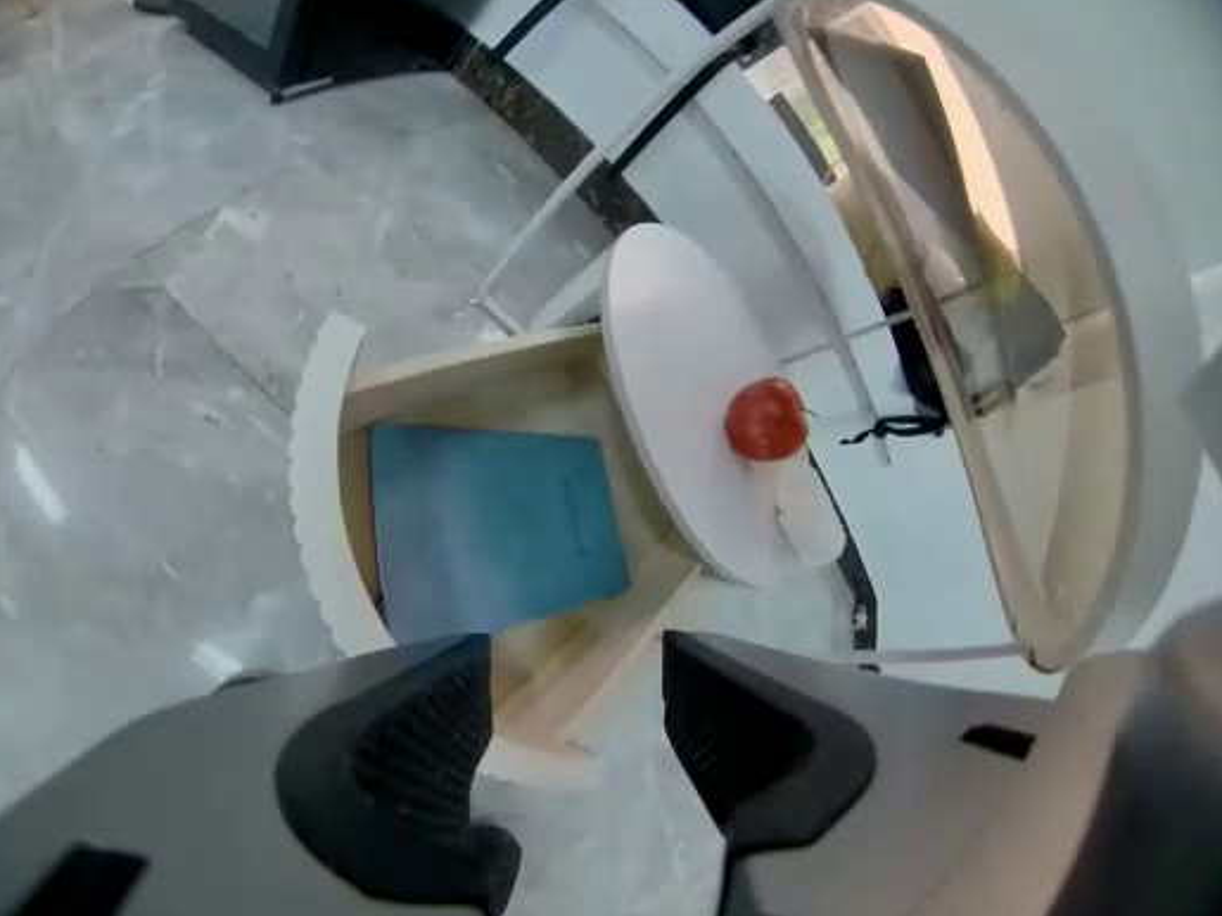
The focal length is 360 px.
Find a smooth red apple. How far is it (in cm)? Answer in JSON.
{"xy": [767, 423], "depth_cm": 30.8}
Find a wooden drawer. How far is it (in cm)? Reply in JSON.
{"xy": [466, 366], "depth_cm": 22.7}
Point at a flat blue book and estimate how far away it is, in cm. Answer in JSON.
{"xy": [494, 523], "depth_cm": 28.3}
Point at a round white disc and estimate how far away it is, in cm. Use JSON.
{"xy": [667, 371], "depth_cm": 30.0}
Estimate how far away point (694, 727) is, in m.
0.07
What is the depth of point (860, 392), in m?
0.73
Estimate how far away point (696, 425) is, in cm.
30.8
